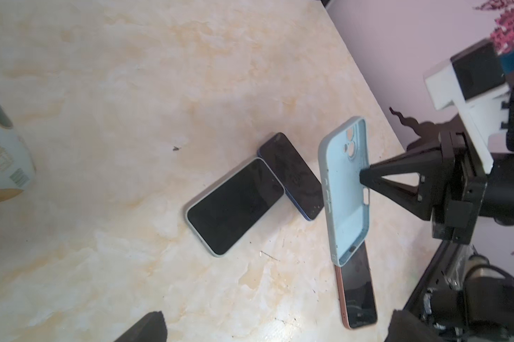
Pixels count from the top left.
(1) Imagine arms parked at each side of the frame. Which arm, right or left, would need to stretch more to reach the light blue phone case seen at <344, 151>?
(A) left (B) right
Solution: A
(2) Starting from the centre of the picture, which direction leads toward the light blue phone case seen at <344, 151>, right or left?
(A) left (B) right
Solution: B
(3) If this photo were flipped left to right, which half would the bare phone seen at <353, 275> appear in, left or right?
(A) left (B) right
Solution: A
(4) Which side of the gripper, from the camera's view, would a correct description put the bare phone seen at <353, 275> on, right or left?
(A) right (B) left
Solution: A
